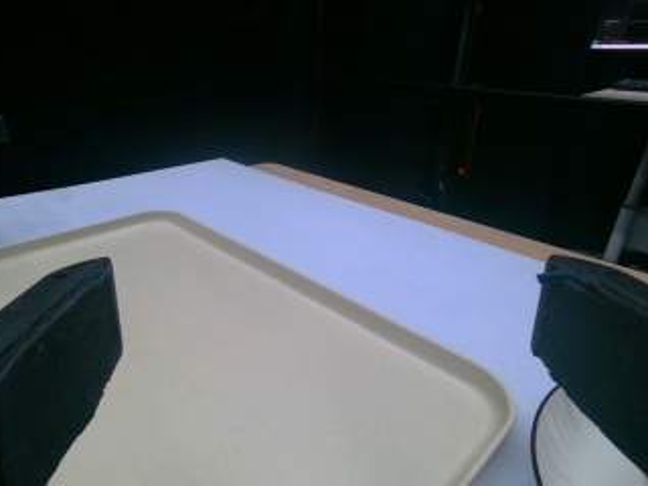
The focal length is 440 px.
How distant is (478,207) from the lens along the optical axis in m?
2.072

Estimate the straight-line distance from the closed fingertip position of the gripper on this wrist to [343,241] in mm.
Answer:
327

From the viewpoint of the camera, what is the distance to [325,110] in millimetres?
1666

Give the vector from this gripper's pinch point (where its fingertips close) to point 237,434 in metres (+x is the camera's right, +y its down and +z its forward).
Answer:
(-0.041, 0.088, 0.102)

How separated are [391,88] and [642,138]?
86.3 centimetres

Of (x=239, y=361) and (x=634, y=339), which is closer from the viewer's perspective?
(x=634, y=339)

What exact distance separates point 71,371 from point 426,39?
1658mm

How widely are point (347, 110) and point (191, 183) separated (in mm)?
1179

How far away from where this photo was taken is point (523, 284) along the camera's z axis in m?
0.381

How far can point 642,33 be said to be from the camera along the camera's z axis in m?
1.370

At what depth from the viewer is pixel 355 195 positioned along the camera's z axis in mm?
625

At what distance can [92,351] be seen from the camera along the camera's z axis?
74 mm

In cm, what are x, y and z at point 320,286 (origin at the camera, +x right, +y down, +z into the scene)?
(-0.3, 3.2, 32.7)

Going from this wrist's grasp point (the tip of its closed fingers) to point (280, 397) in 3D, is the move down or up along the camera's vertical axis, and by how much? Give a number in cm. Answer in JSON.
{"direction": "down", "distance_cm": 7.8}

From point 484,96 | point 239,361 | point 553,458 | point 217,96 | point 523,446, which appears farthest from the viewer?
point 484,96

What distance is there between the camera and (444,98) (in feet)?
4.078

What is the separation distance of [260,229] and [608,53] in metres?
1.475

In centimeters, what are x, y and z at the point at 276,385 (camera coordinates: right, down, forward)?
(-2.7, 8.1, 24.7)

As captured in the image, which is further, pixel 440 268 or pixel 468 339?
pixel 440 268

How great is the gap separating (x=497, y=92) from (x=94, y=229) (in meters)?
1.064

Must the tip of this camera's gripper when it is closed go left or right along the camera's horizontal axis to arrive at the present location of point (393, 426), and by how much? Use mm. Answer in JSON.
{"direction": "right", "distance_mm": 36}

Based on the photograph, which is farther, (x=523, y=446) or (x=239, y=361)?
(x=239, y=361)

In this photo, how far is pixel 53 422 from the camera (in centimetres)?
6.3

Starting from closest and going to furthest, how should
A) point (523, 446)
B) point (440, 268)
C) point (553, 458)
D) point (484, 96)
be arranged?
point (553, 458) < point (523, 446) < point (440, 268) < point (484, 96)

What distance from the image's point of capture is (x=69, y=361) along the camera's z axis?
67 millimetres

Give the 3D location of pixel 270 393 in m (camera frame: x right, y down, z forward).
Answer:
(-0.030, 0.083, 0.240)

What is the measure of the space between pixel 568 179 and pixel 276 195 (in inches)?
58.71
